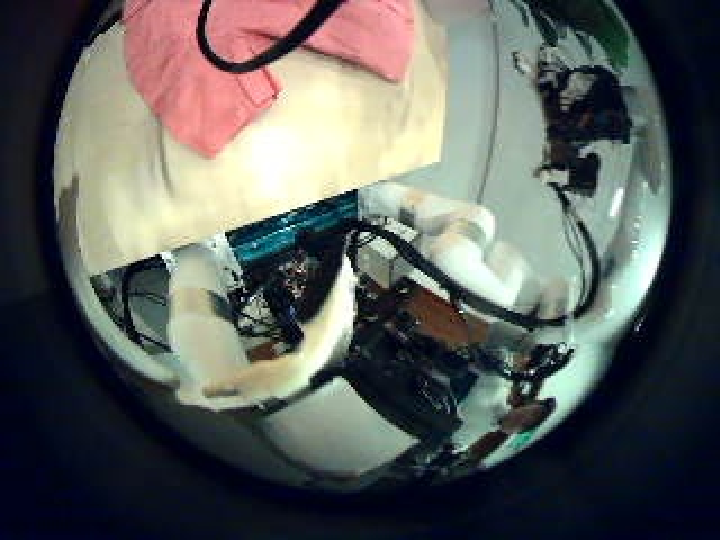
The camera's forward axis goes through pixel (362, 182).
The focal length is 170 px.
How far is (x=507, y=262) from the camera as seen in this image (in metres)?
0.227

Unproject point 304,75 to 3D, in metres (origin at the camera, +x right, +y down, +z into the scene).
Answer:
(-0.092, -0.170, 0.234)

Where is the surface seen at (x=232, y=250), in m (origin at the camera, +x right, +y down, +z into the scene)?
(-0.247, 0.131, 0.260)

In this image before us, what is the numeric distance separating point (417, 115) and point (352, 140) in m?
0.258

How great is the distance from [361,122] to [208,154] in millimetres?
276

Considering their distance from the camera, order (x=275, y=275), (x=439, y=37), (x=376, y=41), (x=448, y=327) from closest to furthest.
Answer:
(x=376, y=41)
(x=275, y=275)
(x=439, y=37)
(x=448, y=327)

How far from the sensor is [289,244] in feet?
1.176

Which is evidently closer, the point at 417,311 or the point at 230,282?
the point at 230,282

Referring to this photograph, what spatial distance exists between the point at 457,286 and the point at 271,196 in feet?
1.082

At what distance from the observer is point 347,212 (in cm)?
45.8

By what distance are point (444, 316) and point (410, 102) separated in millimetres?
1546

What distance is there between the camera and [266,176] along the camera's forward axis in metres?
0.242

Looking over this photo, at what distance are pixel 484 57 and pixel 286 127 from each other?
3.769 feet

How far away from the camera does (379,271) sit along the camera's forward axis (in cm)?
121.9

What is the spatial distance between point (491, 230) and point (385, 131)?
1.044 ft

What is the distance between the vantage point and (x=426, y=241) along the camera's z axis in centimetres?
136.5

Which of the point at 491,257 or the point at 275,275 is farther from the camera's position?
the point at 275,275

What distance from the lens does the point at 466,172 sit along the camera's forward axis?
3.318ft

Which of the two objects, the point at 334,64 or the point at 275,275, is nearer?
the point at 334,64

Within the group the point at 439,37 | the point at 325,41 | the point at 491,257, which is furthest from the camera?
the point at 439,37

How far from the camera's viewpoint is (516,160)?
758 millimetres

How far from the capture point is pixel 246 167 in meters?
0.217

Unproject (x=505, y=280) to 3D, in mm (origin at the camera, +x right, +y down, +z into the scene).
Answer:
(246, 169, 209)
